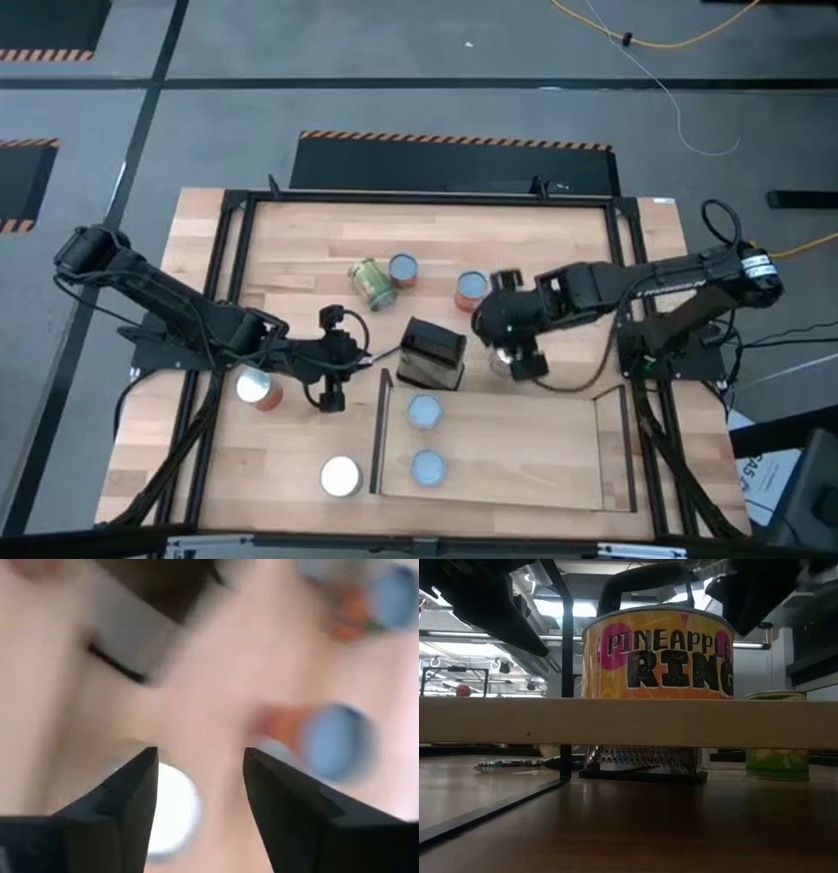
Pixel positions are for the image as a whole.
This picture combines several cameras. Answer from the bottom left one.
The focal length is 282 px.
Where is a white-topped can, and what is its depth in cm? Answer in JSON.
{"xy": [173, 805], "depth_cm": 28.5}
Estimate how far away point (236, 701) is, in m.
0.297
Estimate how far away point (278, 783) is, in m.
0.077
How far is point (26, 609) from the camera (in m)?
0.211
